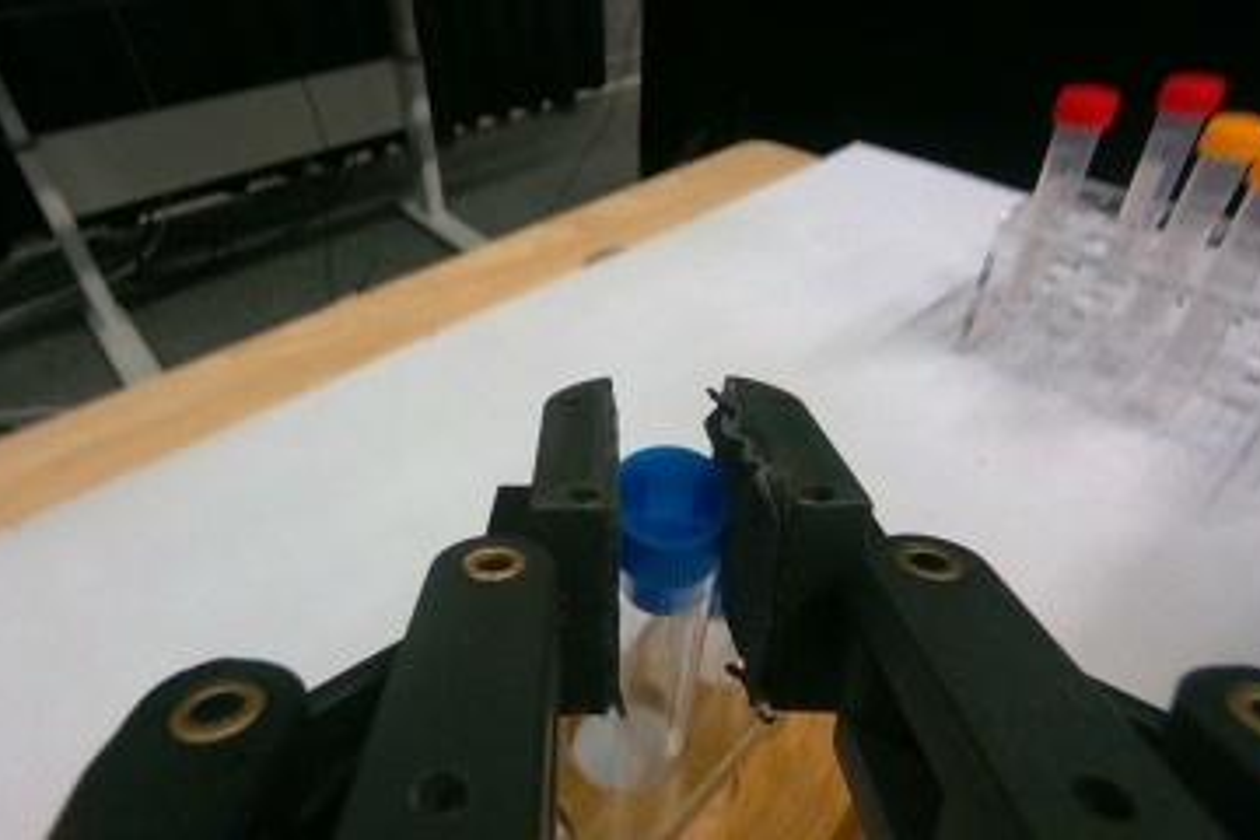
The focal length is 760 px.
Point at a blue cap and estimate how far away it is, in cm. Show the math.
Location: (673, 512)
Opposite edges: (673, 449), (673, 610)
Apparent size = 610 - 449 = 161 px
Physical size ≈ 2.1 cm
Depth = focal length × physical size / apparent size = 760 × 2.1 / 161 = 9.9 cm
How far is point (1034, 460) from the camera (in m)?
0.323
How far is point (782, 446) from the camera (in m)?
0.086
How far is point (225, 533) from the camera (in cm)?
29.8
